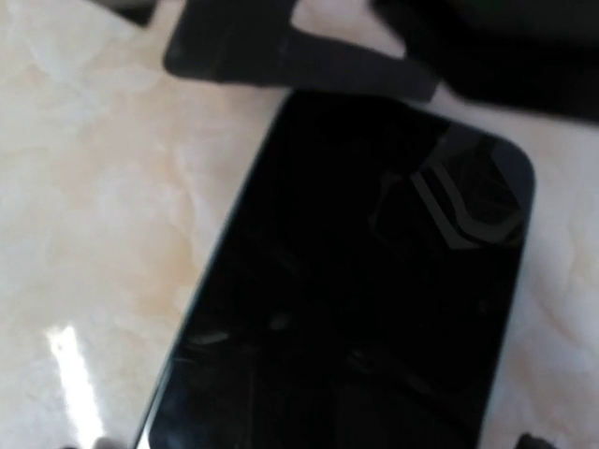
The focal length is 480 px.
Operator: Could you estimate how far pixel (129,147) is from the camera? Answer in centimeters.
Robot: Roughly 12.3 centimeters from the viewpoint.
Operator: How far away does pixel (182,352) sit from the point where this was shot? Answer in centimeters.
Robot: It's roughly 10.3 centimeters from the lens.
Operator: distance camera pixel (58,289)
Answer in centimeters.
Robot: I'd estimate 10.9 centimeters.
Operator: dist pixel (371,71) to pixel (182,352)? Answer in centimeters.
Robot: I'd say 7.9 centimeters.
